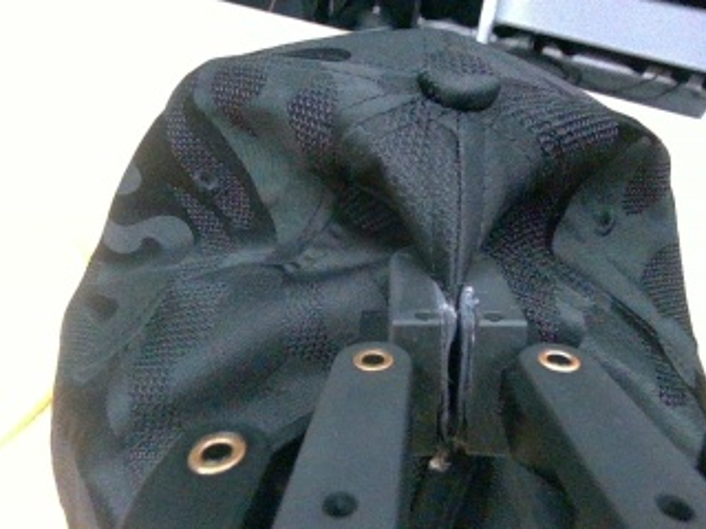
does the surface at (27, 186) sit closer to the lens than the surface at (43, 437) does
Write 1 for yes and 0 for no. 0
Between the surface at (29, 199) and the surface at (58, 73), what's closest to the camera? surface at (29, 199)
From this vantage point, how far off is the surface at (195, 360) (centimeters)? 9.3
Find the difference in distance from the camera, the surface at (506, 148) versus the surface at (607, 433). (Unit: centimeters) 4.3
